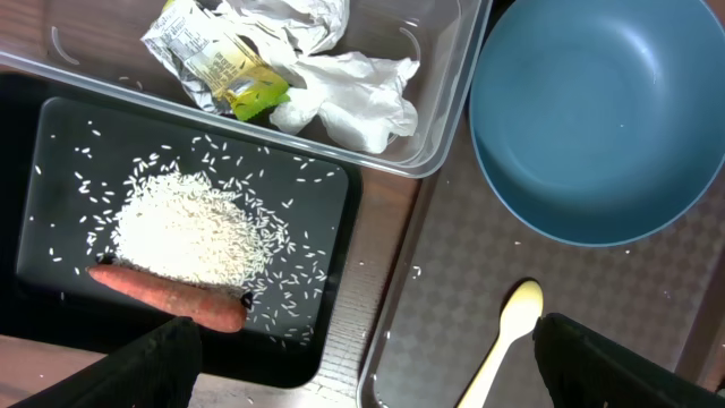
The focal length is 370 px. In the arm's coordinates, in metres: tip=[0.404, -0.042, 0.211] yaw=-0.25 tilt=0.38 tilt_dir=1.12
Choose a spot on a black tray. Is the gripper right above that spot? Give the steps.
Black tray: at (71, 313)
Where the gripper would land: (343, 223)
Offset right in the picture ≈ -0.226 m
Offset up in the picture ≈ -0.076 m
Picture right, in the arm's axes = (cos(yaw), sin(yaw)) = (cos(-0.25), sin(-0.25)) = (0.969, -0.247)
Picture up, in the arm's axes = (-sin(yaw), cos(yaw)) = (0.247, 0.969)
Move = offset right · picture right + offset up · picture up = -0.226 · (0.969, -0.247) + (-0.076) · (0.247, 0.969) = (-0.238, -0.018) m
Target = tip + move = (0.404, -0.042) + (-0.238, -0.018) = (0.166, -0.060) m
Distance to move = √((-0.238)² + (-0.018)²) = 0.239 m
Lined up (within 0.02 m)? 0.239 ≥ 0.02, so no
